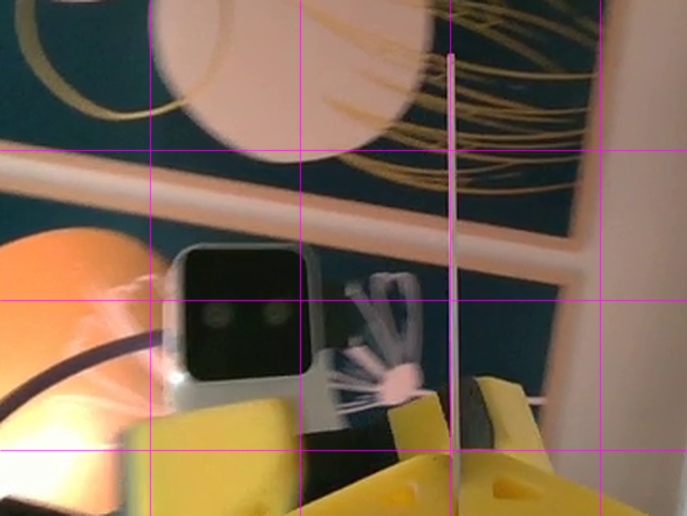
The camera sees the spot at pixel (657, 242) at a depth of 66.3 centimeters.
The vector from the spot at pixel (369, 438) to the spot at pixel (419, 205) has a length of 47.7 centimeters.
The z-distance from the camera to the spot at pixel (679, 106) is 65.7 centimeters.
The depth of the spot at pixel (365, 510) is 7.6 centimeters.
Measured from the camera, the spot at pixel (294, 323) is 24.4 centimeters away.
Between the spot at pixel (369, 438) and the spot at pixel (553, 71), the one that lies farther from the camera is the spot at pixel (553, 71).
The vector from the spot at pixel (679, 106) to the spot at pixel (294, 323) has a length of 54.9 centimeters.
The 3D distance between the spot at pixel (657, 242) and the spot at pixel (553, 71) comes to 18.4 centimeters.
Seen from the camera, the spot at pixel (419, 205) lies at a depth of 68.9 centimeters.
